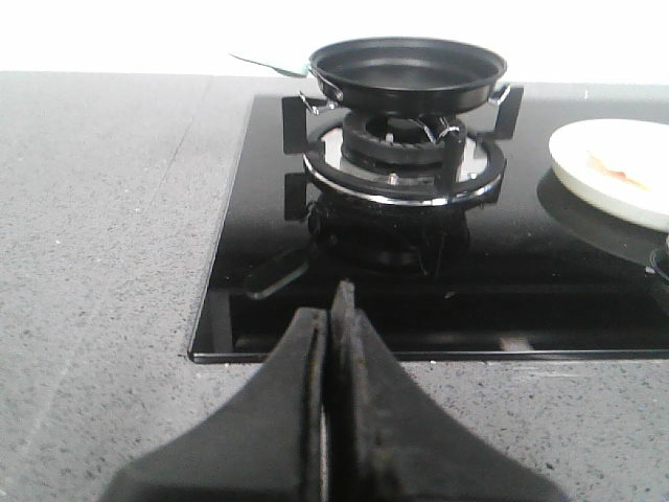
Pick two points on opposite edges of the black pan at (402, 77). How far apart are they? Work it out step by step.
Actual size ≈ 13.4 cm
Opposite edges: (317, 77), (499, 77)
Size in the image = 499 - 317 = 182 px
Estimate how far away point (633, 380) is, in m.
0.26
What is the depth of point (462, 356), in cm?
26.9
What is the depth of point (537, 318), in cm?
29.2
